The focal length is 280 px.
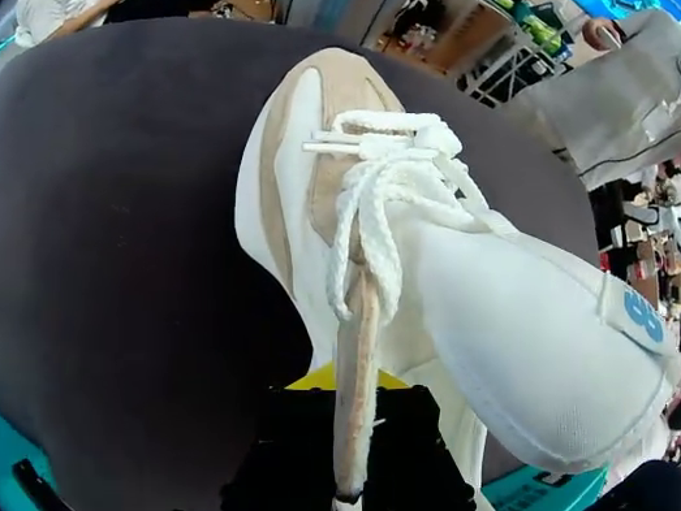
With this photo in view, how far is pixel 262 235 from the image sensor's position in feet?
0.41

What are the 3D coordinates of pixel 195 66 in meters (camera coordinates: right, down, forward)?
(-0.188, -0.242, 0.257)

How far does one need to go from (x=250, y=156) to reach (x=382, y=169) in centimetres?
7.0

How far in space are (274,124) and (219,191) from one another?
15.3 cm

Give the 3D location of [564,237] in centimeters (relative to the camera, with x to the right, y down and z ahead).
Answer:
(44.0, -3.6, 41.1)

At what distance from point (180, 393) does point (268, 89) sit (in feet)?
1.10

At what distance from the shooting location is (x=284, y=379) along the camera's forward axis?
0.720ft

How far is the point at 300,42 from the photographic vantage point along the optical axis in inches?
12.36

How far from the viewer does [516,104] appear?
629 mm

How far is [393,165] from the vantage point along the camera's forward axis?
3.45 inches

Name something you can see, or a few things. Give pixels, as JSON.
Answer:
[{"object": "shoe", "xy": [457, 275]}]

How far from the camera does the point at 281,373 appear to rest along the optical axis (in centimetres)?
22.0

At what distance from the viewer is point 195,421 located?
0.19 metres

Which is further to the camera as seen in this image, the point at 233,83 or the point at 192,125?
the point at 233,83

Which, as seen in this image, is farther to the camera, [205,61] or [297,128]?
[205,61]

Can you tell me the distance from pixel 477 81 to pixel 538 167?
1617 millimetres

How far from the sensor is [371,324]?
0.254 ft

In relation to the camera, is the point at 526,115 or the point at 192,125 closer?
the point at 192,125
